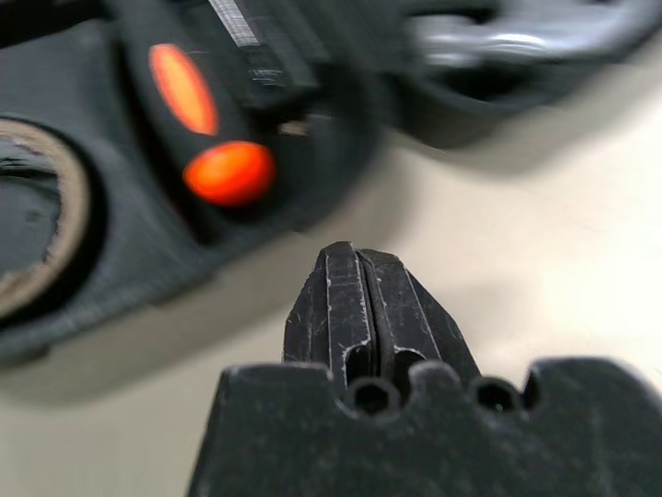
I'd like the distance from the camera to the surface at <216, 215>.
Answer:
about 11.7 centimetres
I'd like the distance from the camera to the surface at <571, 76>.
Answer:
about 13.9 centimetres
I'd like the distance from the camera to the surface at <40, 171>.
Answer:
about 10.9 centimetres
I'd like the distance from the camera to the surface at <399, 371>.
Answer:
about 6.7 centimetres
